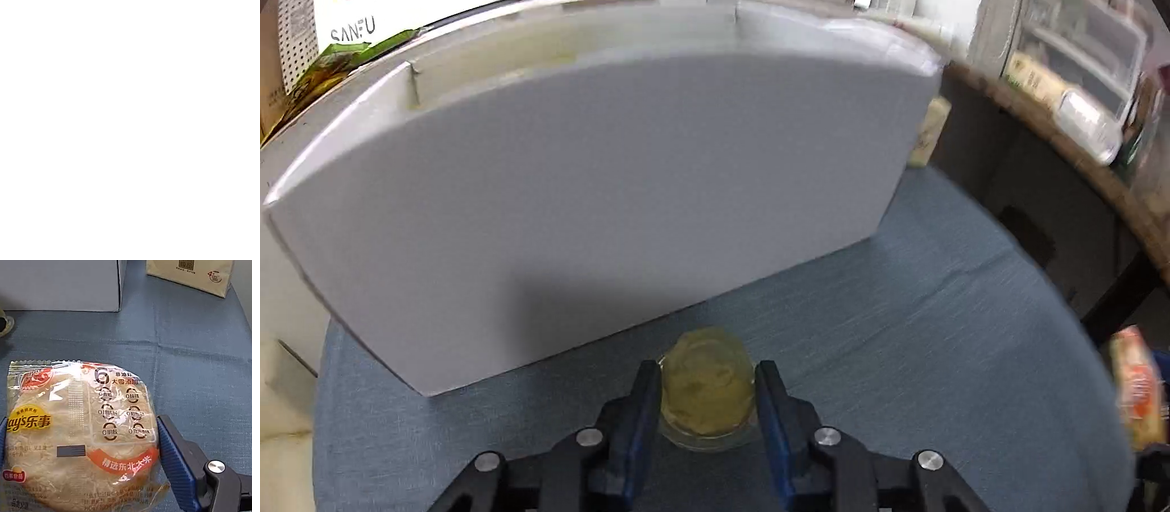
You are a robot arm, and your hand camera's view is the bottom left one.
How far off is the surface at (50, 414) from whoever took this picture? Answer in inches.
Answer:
4.0 inches
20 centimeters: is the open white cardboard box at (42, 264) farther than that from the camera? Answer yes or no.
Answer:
yes
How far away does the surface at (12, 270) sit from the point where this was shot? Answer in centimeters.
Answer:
24.7 centimeters
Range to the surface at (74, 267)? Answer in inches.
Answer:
9.6 inches
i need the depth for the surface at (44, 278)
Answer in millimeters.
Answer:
257 millimeters
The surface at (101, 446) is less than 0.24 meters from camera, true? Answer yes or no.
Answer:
yes
